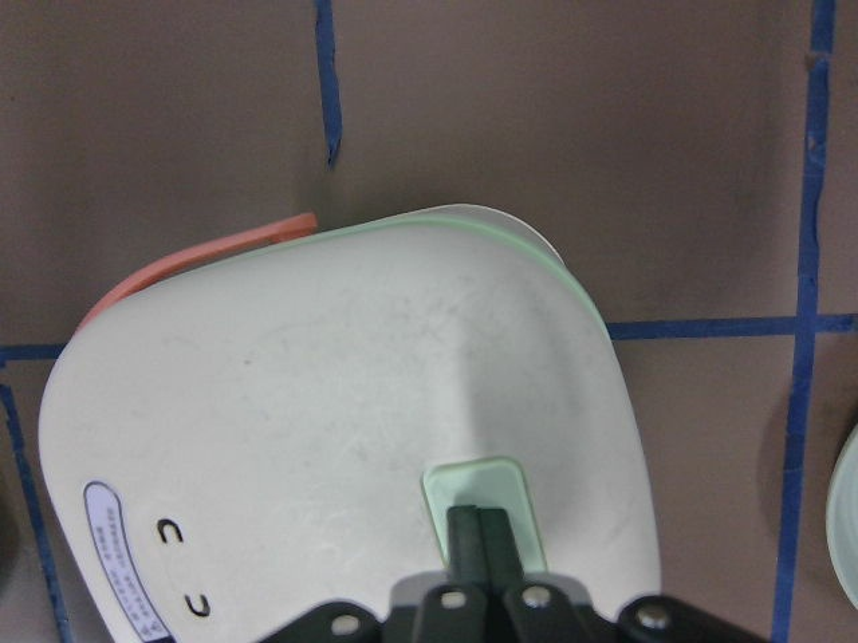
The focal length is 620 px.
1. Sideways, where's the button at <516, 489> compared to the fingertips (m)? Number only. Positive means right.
0.010
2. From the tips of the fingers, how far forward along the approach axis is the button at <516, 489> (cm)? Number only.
0.6
